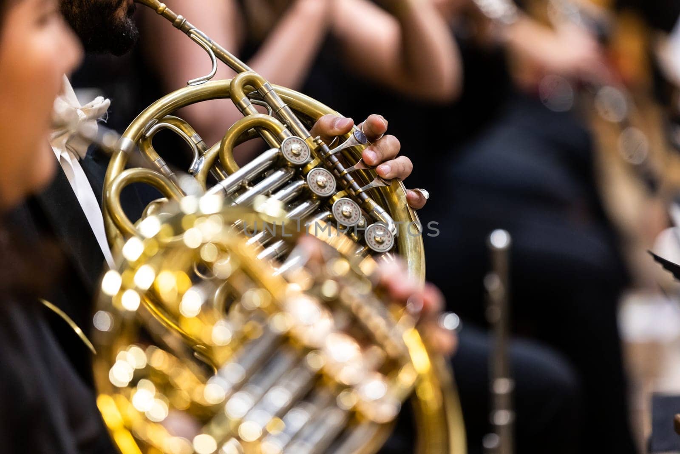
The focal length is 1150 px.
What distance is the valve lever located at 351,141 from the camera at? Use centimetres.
roughly 109.5 centimetres
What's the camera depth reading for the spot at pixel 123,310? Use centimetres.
roughly 93.1 centimetres
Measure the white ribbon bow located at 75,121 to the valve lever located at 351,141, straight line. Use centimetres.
roughly 25.6 centimetres
